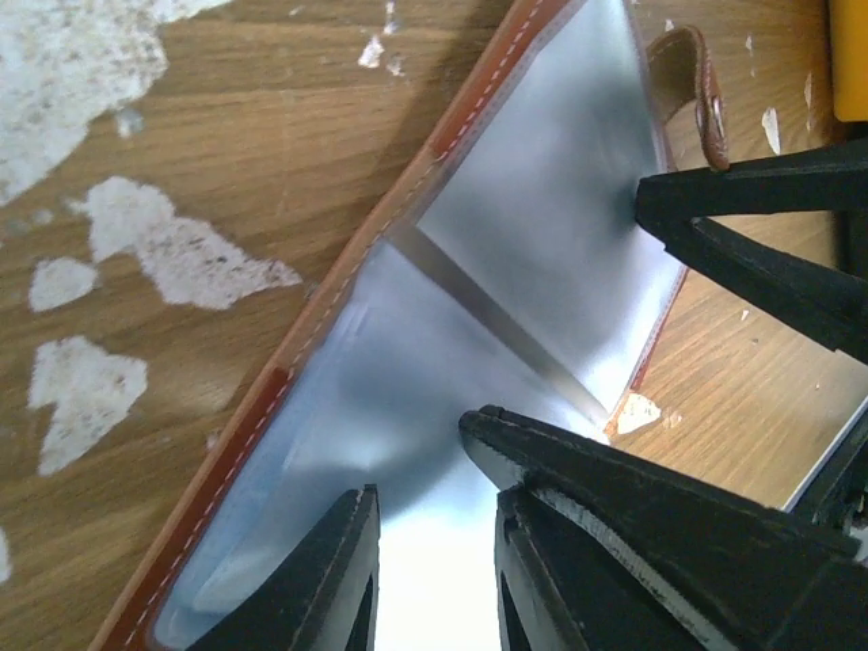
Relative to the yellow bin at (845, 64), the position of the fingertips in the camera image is lower.
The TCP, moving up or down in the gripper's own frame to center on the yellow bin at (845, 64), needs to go 3.0 inches up.
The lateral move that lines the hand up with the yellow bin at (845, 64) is 6.3 inches to the right.
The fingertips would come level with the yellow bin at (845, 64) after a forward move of 6.2 inches.
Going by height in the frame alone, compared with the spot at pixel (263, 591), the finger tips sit higher.
